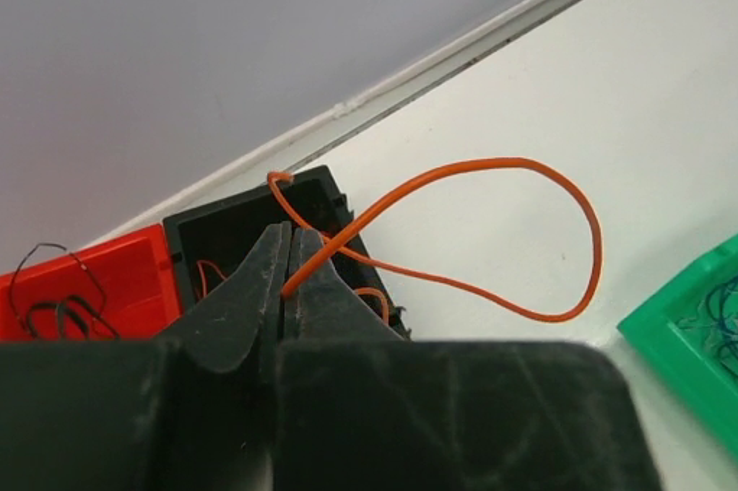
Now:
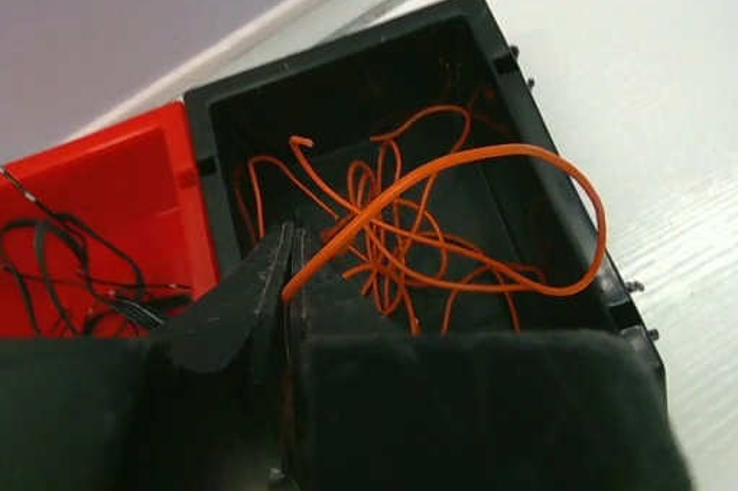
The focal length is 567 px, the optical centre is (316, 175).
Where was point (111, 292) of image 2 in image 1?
hidden
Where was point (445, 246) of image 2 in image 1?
hidden
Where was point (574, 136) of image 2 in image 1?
[393, 249]
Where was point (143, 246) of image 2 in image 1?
[122, 323]
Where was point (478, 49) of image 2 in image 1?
[326, 196]
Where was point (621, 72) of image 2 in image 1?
[419, 212]
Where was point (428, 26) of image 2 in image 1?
[300, 184]
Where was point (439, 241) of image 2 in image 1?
hidden
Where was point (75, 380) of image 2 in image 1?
on the gripper
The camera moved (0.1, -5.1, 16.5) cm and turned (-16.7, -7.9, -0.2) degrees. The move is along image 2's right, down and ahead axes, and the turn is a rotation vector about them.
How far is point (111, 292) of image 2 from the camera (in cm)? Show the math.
Match in image 1: hidden, so can't triangulate
Depth by eye: about 25.8 cm
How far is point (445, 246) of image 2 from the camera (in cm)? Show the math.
Match in image 1: hidden, so can't triangulate
Depth by eye: about 24.1 cm
